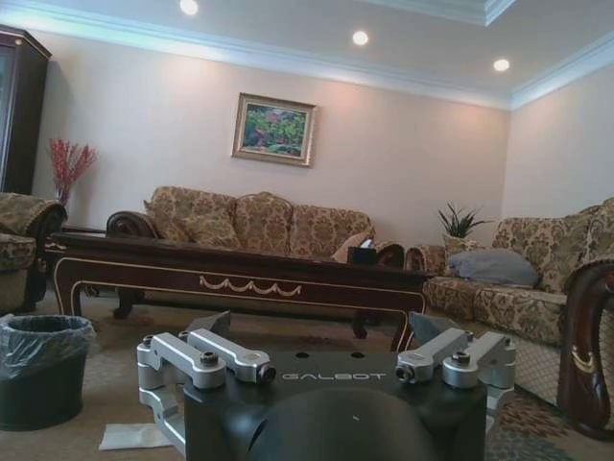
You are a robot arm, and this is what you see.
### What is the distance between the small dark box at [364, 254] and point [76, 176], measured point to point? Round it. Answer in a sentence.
My estimate is 2.9 m.

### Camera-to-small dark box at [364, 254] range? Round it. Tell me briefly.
Estimated at 2.0 m.

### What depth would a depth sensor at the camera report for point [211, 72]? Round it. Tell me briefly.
Roughly 3.8 m from the viewpoint.

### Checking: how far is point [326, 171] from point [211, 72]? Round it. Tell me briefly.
Roughly 1.5 m.

